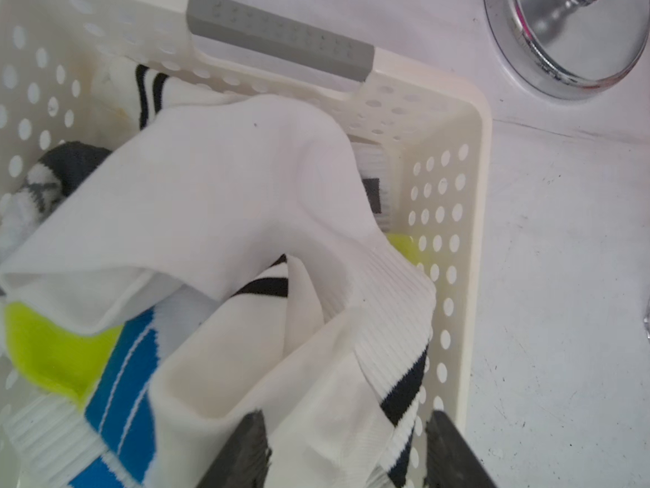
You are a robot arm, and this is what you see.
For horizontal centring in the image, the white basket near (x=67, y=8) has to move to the right.
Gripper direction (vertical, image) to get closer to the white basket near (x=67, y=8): up.
